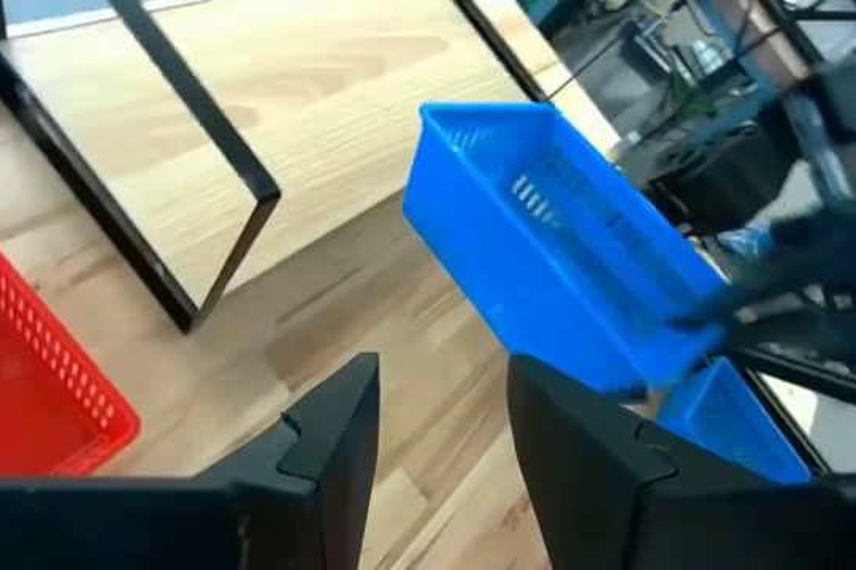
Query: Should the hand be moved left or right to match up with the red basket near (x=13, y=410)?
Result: left
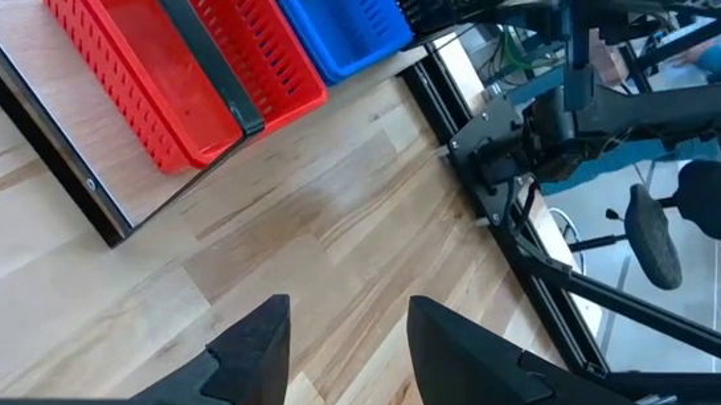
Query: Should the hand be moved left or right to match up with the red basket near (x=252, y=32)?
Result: left
